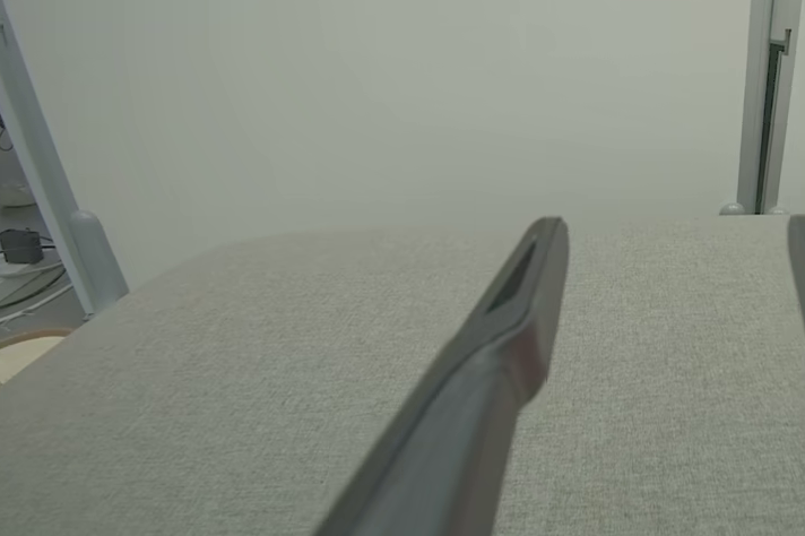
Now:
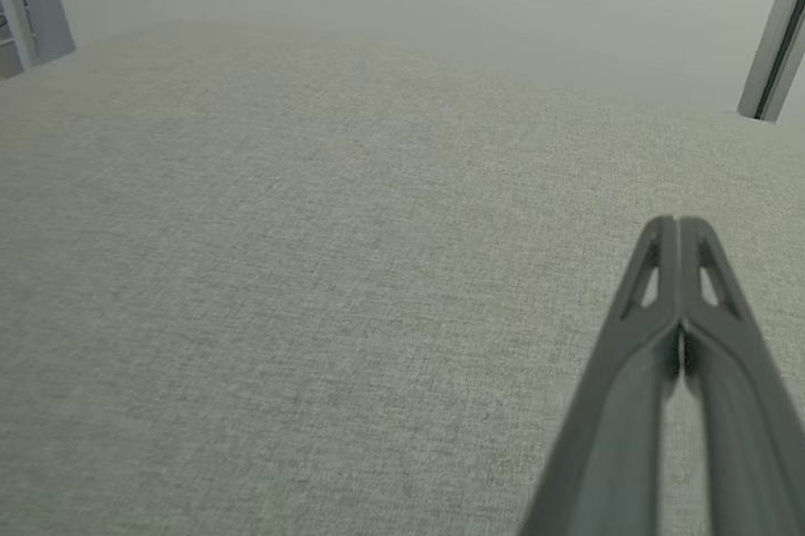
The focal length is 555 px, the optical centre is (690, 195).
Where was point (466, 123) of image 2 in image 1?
[459, 295]
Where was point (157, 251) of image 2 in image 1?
[186, 490]
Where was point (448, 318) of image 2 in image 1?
hidden
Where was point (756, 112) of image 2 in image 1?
[757, 198]
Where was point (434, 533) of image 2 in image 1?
out of view
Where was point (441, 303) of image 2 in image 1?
hidden
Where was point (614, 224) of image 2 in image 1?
[602, 367]
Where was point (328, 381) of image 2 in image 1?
out of view
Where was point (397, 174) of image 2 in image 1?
[396, 364]
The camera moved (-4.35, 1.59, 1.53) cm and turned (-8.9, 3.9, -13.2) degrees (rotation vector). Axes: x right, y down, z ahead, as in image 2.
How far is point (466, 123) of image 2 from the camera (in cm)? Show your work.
In image 1: (459, 295)
Lens distortion: small
With the camera's turn undone = (459, 295) rotated by (8.9, -3.9, 13.2) degrees = (408, 149)
Shift in x = 408 − 466 = -58 px
Pixels from centre = 408 − 690 = -282 px
Depth = (focal length × move right − pixels from centre × move ahead) ÷ shift = (555 × (-4.35) − (-282) × 1.53) ÷ (-58) = (-2414.25 − (-431.46)) ÷ (-58) = -1982.79 ÷ (-58) = 34.2 cm
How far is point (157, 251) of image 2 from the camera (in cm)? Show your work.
In image 1: (186, 490)
Lens distortion: too large to triangulate
Depth by eye ≈ 21.1 cm
